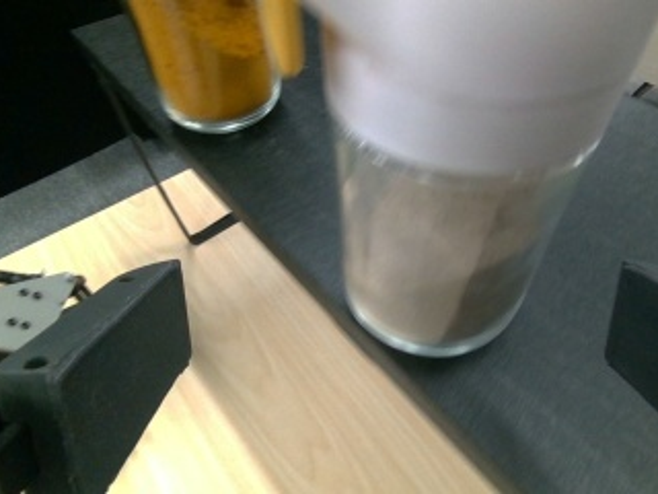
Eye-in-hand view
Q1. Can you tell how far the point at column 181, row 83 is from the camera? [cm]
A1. The photo places the point at column 181, row 83 at a depth of 20.8 centimetres.

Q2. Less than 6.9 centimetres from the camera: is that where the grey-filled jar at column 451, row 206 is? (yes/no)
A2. No.

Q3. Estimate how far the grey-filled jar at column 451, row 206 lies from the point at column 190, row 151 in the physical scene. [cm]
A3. A straight line from the point at column 190, row 151 to the grey-filled jar at column 451, row 206 would be 16.0 centimetres long.

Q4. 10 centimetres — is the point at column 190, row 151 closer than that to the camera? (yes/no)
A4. No.

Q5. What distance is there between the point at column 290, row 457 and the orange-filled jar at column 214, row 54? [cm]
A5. The estimated distance from the orange-filled jar at column 214, row 54 to the point at column 290, row 457 is 26.7 centimetres.

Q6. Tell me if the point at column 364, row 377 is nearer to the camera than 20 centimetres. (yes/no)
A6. No.

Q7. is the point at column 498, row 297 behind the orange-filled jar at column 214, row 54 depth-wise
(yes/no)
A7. No.

